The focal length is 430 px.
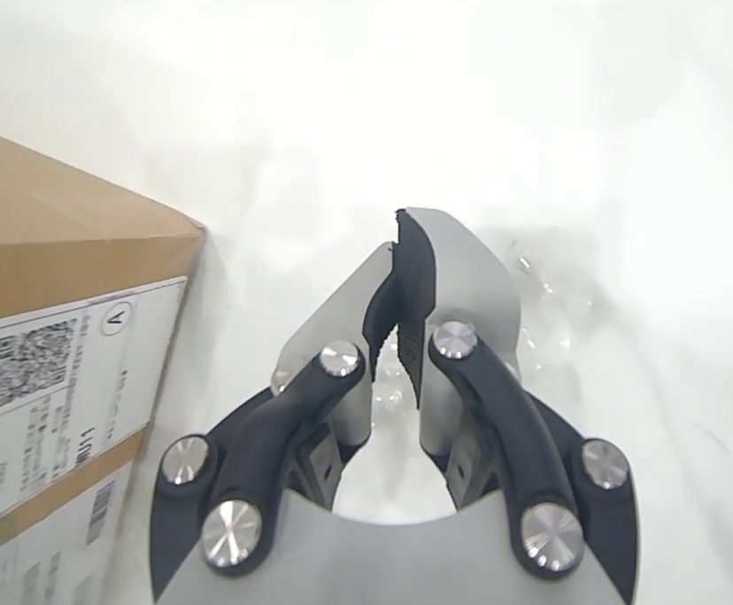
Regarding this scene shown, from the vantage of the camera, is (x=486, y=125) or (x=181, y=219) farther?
(x=181, y=219)

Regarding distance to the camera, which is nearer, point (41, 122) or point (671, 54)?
point (671, 54)

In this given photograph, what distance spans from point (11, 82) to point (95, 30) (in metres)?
0.057

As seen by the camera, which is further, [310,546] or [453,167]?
[453,167]

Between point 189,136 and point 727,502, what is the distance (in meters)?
0.249

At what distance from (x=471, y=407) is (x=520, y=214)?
0.294 feet

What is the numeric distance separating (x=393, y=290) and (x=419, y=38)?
3.94 inches

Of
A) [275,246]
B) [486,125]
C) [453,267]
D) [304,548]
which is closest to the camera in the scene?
[304,548]

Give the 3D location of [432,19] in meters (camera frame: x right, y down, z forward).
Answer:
(0.022, -0.102, 0.138)

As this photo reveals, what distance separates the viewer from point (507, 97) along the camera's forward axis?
5.35 inches

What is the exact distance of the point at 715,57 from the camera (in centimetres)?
11.3

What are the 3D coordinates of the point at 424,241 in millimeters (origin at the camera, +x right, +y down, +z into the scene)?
(14, -16, 107)

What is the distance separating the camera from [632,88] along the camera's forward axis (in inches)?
4.85

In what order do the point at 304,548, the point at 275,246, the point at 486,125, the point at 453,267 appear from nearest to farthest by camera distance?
the point at 304,548 → the point at 453,267 → the point at 486,125 → the point at 275,246

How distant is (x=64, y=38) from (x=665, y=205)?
0.265 meters

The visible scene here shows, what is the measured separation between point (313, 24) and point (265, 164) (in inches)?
2.28

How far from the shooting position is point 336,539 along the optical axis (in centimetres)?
6.3

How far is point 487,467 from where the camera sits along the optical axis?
0.072m

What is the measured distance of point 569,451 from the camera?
0.073 metres

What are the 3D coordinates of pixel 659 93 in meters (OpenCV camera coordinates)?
(0.098, -0.069, 0.121)

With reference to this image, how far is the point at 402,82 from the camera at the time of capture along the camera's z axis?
0.478 feet

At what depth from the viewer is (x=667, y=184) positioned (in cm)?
12.6

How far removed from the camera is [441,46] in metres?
0.139
